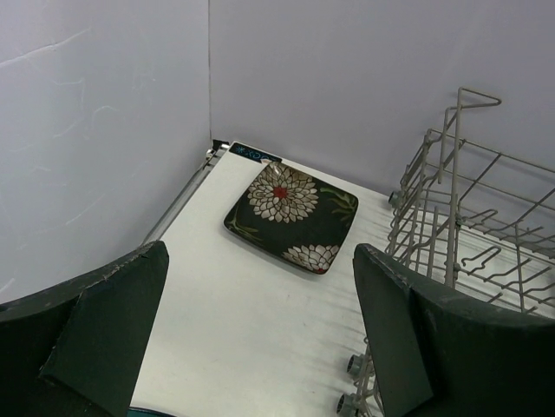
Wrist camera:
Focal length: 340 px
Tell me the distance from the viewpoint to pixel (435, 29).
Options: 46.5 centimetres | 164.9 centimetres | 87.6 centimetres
46.5 centimetres
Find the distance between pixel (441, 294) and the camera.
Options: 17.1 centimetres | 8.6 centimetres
8.6 centimetres
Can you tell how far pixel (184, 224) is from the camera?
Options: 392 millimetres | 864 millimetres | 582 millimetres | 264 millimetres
582 millimetres
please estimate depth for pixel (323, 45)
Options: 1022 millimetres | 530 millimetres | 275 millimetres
530 millimetres
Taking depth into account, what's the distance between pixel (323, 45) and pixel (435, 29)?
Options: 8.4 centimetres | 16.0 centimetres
16.0 centimetres
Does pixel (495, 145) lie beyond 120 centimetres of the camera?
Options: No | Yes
No
